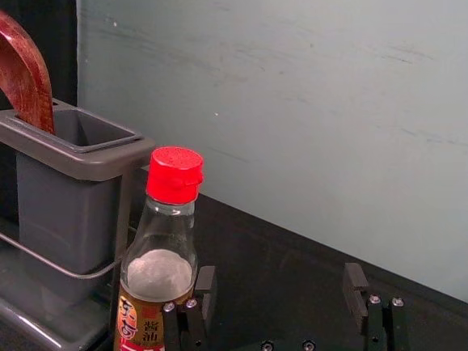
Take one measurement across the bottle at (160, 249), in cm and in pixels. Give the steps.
Actual size ~ 4.0 cm
Endpoints: (129, 247), (195, 253)
Size in pixels = sqrt((195 - 129)**2 + (253 - 247)**2) = 66 px
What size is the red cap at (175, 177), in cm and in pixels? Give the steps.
Actual size ~ 3.3 cm
Endpoints: (171, 203), (180, 147)
Size in pixels = sqrt((180 - 171)**2 + (203 - 147)**2) = 57 px
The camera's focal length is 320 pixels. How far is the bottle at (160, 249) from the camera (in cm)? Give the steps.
Distance = focal length * actual size / size in pixels = 320 * 4.0 / 66 = 19.4 cm
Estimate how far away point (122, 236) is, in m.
0.213
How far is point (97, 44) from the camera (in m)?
0.837
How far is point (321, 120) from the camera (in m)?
0.695
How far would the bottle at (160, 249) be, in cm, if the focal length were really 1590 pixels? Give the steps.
Distance = focal length * actual size / size in pixels = 1590 * 4.0 / 66 = 96.4 cm
